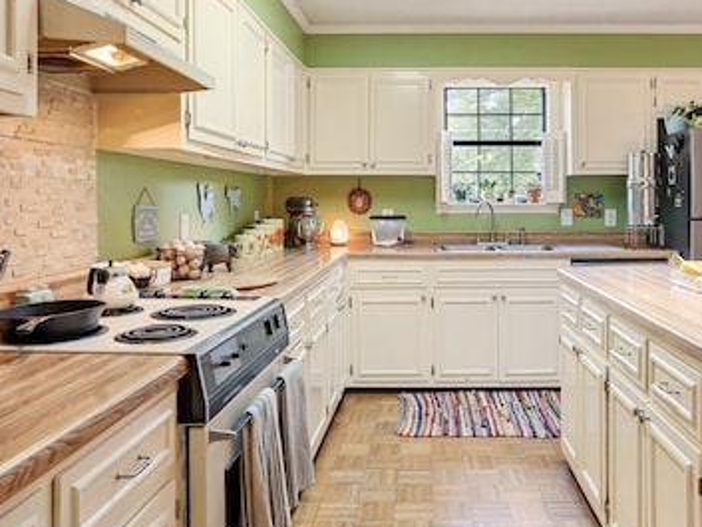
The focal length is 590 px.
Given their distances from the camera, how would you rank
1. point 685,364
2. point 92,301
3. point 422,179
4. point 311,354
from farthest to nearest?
1. point 422,179
2. point 311,354
3. point 92,301
4. point 685,364

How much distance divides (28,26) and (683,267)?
2150 millimetres

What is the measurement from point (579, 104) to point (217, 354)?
3.35m

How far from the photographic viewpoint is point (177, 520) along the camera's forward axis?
1365 mm

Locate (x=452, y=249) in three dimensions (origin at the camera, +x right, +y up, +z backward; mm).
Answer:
(714, 101, -4024)

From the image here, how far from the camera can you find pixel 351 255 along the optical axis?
12.1ft

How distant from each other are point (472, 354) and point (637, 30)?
2600 millimetres

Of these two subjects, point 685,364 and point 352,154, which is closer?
point 685,364

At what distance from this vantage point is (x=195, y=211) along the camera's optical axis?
3037mm

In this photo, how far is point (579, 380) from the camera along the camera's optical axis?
7.45 feet

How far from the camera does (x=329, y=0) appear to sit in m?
3.67

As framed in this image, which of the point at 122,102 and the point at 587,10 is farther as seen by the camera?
the point at 587,10

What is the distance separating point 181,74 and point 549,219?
3143 mm

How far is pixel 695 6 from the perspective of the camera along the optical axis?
11.3ft

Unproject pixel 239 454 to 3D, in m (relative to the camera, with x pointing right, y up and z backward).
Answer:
(-0.27, -0.48, -1.60)

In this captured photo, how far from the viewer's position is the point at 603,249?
144 inches

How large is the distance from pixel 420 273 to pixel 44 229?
223 cm

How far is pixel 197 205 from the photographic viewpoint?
306cm

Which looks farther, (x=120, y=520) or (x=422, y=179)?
(x=422, y=179)

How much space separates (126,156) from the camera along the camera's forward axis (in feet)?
7.79

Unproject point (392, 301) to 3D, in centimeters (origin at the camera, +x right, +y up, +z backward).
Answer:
(28, -23, -371)

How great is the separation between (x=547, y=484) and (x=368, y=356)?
1.49 metres

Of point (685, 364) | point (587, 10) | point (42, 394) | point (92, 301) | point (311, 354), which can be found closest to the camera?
point (42, 394)
